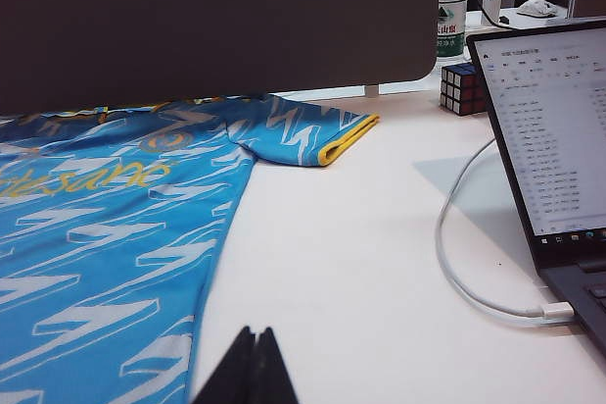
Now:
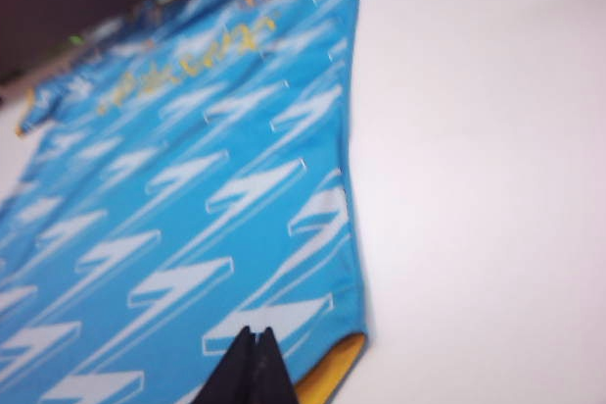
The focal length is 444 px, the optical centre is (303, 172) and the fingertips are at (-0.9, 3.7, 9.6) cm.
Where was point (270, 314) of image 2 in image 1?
out of view
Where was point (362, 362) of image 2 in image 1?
out of view
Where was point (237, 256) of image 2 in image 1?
[52, 390]
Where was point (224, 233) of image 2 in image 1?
[45, 362]
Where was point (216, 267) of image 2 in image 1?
[20, 399]
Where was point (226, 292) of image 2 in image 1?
out of view
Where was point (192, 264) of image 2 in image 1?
out of view
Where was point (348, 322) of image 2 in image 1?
out of view
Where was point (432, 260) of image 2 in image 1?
out of view
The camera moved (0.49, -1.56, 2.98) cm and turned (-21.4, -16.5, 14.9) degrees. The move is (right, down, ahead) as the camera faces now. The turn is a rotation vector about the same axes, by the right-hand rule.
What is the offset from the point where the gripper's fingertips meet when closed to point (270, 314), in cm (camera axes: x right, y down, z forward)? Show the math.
In image 1: out of view, so can't triangulate
Estimated depth ~ 27.1 cm
Right of the camera = (x - centre x) * depth / focal length = (270 - 303) * 27.1 / 444 = -2.0 cm
Down from the camera = (y - centre y) * depth / focal length = (314 - 172) * 27.1 / 444 = 8.7 cm
From the fingertips = (right, down, depth) - fingertips = (-2.0, 8.7, 27.1) - (-0.9, 3.7, 9.6) = (-1.1, 5.0, 17.5) cm
Between the fingers? no
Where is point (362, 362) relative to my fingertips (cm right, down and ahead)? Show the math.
In image 1: out of view, so can't triangulate
Estimated depth ~ 22.9 cm
Right of the camera = (x - centre x) * depth / focal length = (362 - 303) * 22.9 / 444 = 3.0 cm
Down from the camera = (y - centre y) * depth / focal length = (362 - 172) * 22.9 / 444 = 9.8 cm
From the fingertips = (right, down, depth) - fingertips = (3.0, 9.8, 22.9) - (-0.9, 3.7, 9.6) = (3.9, 6.1, 13.3) cm
Between the fingers? no
